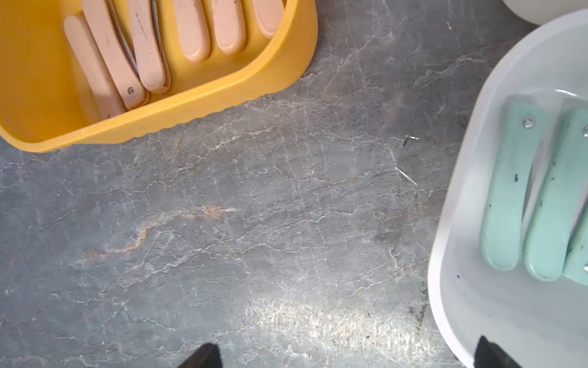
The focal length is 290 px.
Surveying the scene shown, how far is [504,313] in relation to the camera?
172 millimetres

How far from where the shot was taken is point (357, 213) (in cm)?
20.9

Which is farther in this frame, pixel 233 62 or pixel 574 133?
pixel 233 62

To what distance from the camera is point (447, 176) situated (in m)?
0.184

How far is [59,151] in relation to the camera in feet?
1.055

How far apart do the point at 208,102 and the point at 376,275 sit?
15.6 cm

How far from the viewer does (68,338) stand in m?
0.330

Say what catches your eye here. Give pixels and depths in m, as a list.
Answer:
- worktop (333,325): 0.219 m

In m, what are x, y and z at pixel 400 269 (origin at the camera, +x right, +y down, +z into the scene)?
(0.077, 0.057, 0.198)

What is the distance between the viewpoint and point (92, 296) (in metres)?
0.314

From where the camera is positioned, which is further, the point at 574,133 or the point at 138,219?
the point at 138,219

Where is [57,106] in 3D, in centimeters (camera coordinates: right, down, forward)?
(-19.4, -6.0, 28.6)

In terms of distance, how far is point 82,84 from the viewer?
0.982 feet

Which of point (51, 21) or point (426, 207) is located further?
point (51, 21)

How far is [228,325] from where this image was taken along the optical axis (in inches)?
10.06

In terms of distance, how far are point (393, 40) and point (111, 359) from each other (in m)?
0.364

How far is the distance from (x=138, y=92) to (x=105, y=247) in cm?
13.8

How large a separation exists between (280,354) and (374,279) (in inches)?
3.91
